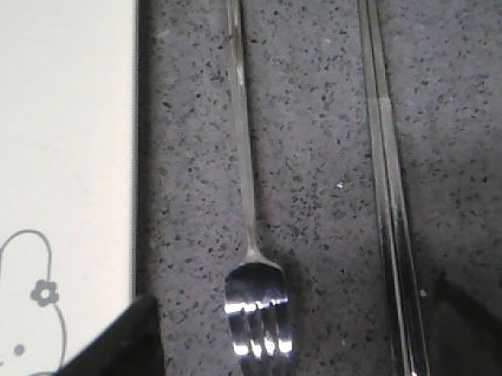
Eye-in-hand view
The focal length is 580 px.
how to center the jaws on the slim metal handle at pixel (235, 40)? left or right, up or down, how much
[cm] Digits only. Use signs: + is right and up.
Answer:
(-2.7, 3.5)
